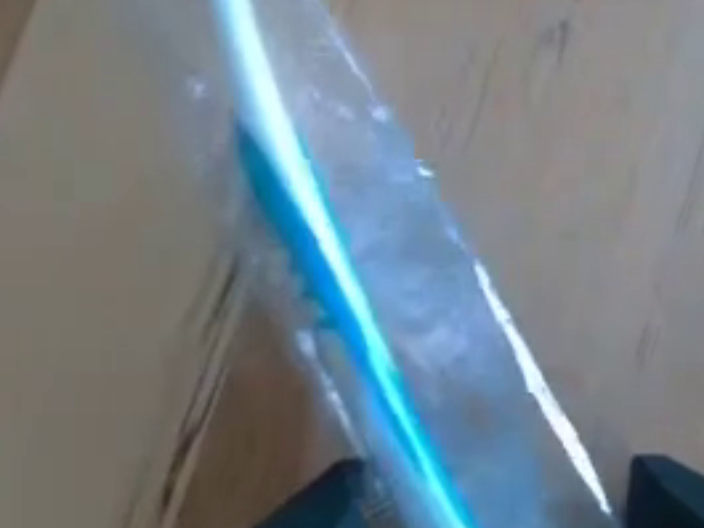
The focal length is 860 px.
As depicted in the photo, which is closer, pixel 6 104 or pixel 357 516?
pixel 357 516

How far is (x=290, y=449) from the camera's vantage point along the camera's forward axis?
105mm

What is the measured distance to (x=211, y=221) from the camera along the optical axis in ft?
0.364

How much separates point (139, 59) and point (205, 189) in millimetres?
20

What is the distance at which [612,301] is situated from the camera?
0.338 ft

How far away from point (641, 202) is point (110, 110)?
6.9cm

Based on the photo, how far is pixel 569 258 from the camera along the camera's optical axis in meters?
0.105

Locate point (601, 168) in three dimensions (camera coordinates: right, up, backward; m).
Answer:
(0.032, 0.012, -0.107)

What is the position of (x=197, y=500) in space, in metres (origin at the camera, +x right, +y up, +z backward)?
(-0.019, -0.029, -0.106)

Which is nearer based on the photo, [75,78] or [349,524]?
[349,524]

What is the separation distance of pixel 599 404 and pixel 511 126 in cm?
3.7

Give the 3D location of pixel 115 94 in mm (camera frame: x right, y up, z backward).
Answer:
(-30, 22, -116)

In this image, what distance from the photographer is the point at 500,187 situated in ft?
0.352

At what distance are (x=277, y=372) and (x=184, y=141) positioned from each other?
0.032m

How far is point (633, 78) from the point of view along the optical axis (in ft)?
0.357

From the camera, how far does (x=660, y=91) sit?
0.108 meters

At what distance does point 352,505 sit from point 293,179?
0.041 m

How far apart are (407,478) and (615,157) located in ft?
0.156

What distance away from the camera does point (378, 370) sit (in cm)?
10.2

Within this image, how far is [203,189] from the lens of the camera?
0.112m

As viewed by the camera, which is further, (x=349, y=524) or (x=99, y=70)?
(x=99, y=70)
